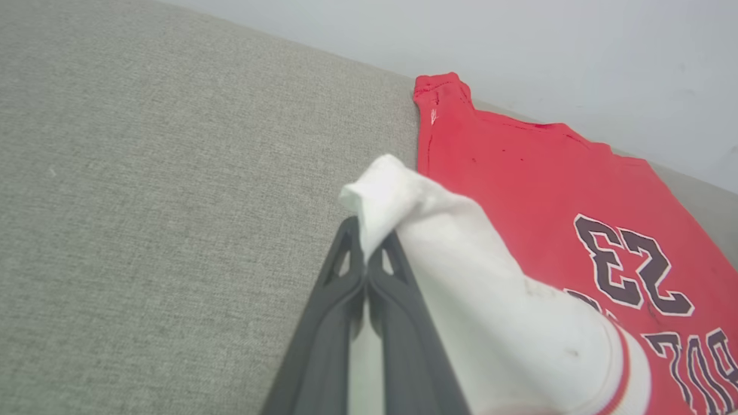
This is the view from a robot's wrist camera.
Operator: In this picture, how far from the camera is the spot at pixel <80, 10>?
Robot: 32.1 centimeters
Operator: Which is nearer to us in this shot, the spot at pixel <652, 212> or the white wall at <577, 16>?
Robot: the spot at pixel <652, 212>
Operator: How far is the spot at pixel <685, 80> from me, looking through this camera?
Robot: 58.8 centimeters
Operator: How far does the spot at pixel <487, 156> lie from the point of view of this shot?
Robot: 33.3 centimeters
Operator: Along the viewing direction, how far away is the spot at pixel <228, 402>?
Robot: 15.3 centimeters
Operator: does the spot at pixel <351, 125> sit further than 10 centimeters away from the lens
True or false?
Robot: true
